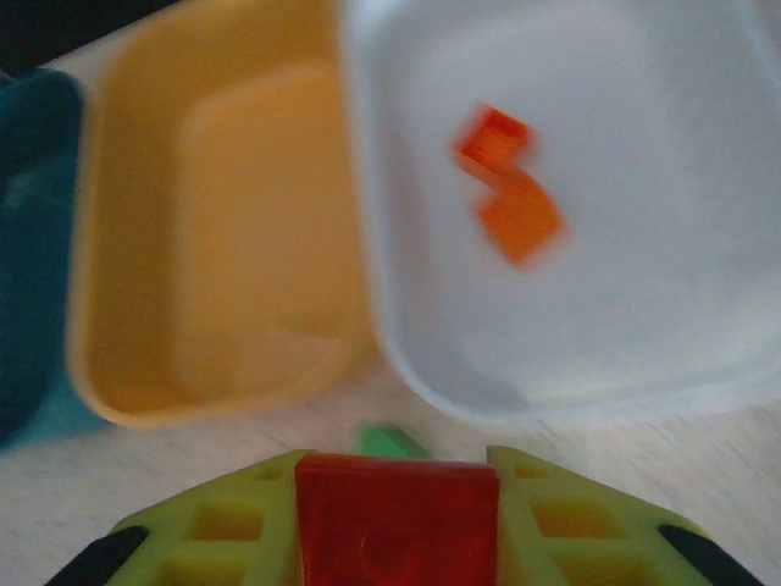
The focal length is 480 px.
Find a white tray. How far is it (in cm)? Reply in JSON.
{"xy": [635, 307], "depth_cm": 22.7}
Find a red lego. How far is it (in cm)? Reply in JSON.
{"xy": [397, 519], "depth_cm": 6.5}
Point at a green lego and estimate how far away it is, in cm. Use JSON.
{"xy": [391, 441], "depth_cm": 21.5}
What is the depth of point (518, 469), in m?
0.080
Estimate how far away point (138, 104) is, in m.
0.306
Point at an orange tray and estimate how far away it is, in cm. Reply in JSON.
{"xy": [209, 244], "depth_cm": 30.9}
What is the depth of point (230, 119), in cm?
33.1
